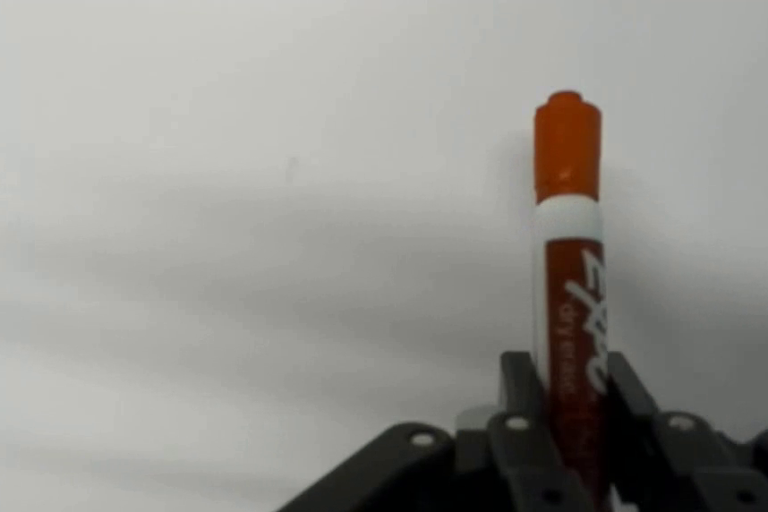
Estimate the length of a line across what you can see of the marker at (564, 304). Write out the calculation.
Actual size ≈ 1.6 cm
Opposite edges: (536, 305), (604, 304)
Apparent size = sqrt((604 - 536)^2 + (305 - 304)^2) = 68 px
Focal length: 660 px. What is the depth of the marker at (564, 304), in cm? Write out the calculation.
Depth = focal length * actual size / apparent size = 660 * 1.6 / 68 = 15.5 cm
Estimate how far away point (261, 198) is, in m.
0.206
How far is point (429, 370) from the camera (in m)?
0.240
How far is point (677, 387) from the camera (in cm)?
25.9
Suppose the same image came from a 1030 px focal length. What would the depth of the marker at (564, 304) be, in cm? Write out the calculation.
Depth = focal length * actual size / apparent size = 1030 * 1.6 / 68 = 24.2 cm
